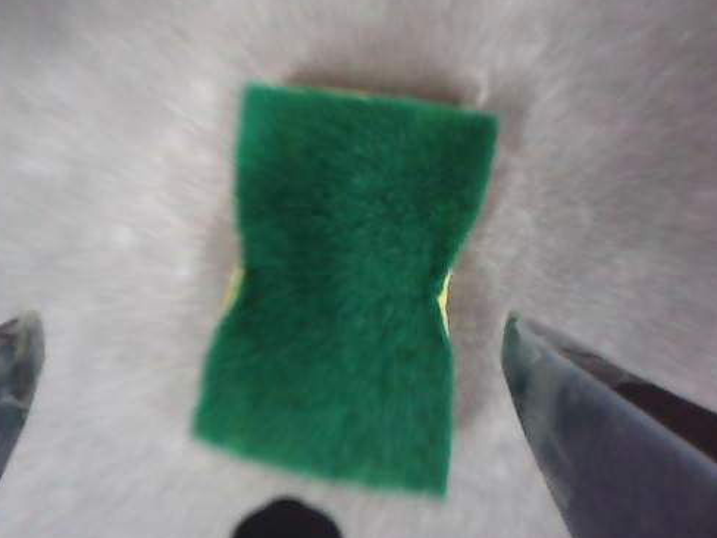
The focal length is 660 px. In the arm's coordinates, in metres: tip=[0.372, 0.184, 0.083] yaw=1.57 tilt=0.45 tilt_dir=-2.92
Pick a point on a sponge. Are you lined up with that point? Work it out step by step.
Sponge: pixel (346, 278)
Going straight down, the gripper lands at: (290, 312)
Error right in the picture ≈ 0.015 m
Error up in the picture ≈ 0.009 m
Picture right, in the arm's axes = (cos(yaw), sin(yaw)) = (cos(1.57), sin(1.57)) = (0.001, 1.000)
Picture up, in the arm's axes = (-sin(yaw), cos(yaw)) = (-1.000, 0.001)
Move = error right × picture right + error up × picture up = 0.015 × (0.001, 1.000) + 0.009 × (-1.000, 0.001) = (-0.009, 0.015) m
Target = tip + move = (0.372, 0.184) + (-0.009, 0.015) = (0.363, 0.199) m
Length of the move = √((-0.009)² + 0.015²) = 0.017 m
Lined up (within 0.02 m)? 0.017 < 0.02, so yes
